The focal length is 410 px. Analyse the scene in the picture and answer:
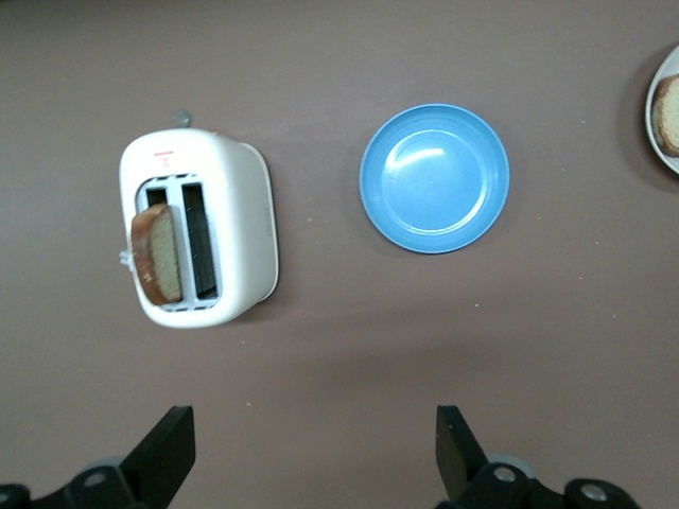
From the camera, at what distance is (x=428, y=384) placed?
0.611m

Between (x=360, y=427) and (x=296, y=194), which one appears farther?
(x=360, y=427)

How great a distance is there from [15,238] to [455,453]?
0.759m

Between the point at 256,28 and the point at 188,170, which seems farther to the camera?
the point at 256,28

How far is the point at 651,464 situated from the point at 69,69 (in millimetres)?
1031

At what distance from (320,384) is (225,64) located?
1.597 ft

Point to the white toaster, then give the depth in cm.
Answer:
[242, 228], 46.0 cm

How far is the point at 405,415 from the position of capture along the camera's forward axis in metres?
0.621

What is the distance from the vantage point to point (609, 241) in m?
0.562

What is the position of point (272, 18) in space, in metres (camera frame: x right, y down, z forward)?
(-0.098, -0.331, 0.562)

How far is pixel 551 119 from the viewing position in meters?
0.548

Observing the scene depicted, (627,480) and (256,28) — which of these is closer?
(256,28)

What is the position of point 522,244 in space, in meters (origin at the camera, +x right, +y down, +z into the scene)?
(0.251, -0.020, 0.573)

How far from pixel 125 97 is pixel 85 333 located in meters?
0.372

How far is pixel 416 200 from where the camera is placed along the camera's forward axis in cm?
57.0

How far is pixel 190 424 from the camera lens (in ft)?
0.492

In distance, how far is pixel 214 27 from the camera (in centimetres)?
57.0

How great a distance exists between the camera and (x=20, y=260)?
0.644 m

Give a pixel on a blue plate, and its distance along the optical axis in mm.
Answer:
(434, 177), 563 mm
